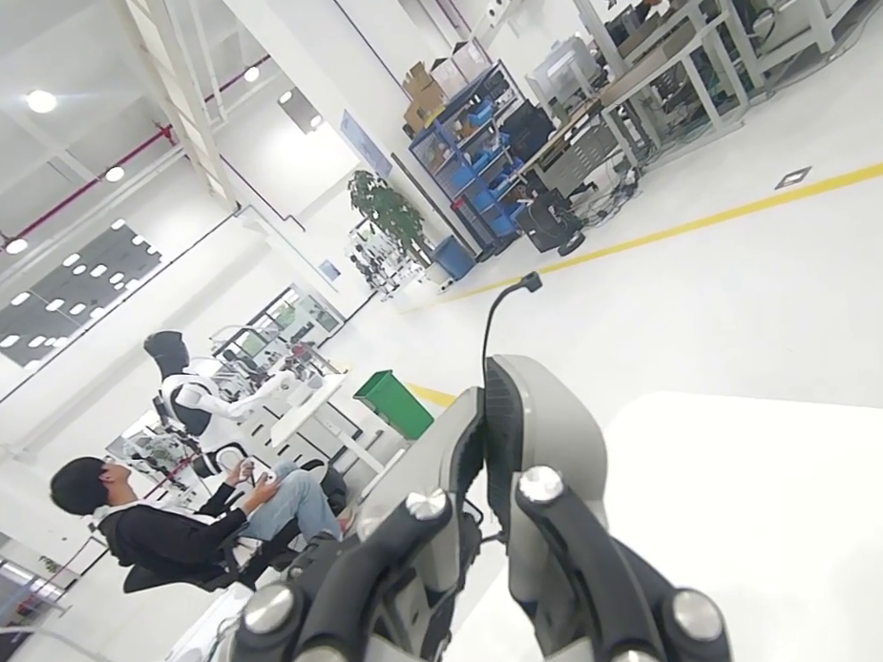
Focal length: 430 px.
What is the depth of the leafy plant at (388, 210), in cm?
545.4
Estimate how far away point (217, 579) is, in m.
1.855
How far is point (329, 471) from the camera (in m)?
2.796
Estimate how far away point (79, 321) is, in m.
5.254
